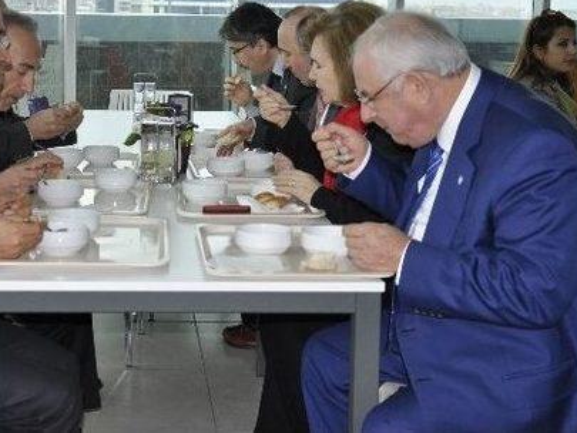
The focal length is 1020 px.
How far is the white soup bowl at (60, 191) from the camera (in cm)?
260.0
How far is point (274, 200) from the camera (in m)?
2.613
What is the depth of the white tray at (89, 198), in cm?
265.8
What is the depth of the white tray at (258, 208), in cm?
248.6
